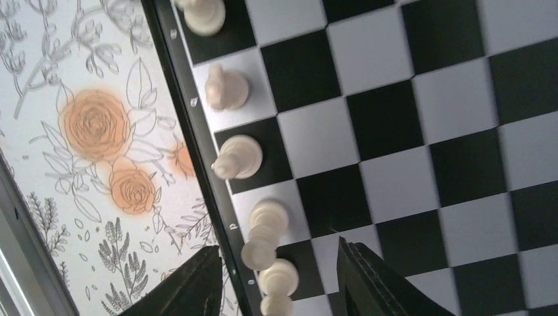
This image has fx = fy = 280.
The along-axis distance from the fingertips to the floral-printed cloth near (x=95, y=154) works out to 6.9 centimeters.
To be in line with the floral-printed cloth near (x=95, y=154), the fingertips should slide 10.8 centimeters to the left.
